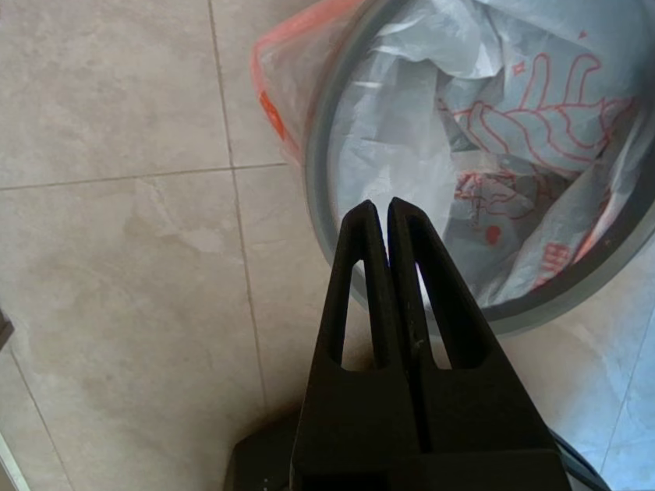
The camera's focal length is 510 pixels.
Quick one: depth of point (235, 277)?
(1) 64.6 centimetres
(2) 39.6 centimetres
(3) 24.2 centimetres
1
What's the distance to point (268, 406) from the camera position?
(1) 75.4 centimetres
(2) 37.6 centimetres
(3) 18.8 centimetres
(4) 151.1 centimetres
1
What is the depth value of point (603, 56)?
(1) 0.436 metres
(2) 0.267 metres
2
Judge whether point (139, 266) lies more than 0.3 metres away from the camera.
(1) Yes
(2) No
1
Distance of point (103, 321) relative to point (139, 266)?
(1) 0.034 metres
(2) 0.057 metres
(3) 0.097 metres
3
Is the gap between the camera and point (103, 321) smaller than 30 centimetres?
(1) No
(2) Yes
1
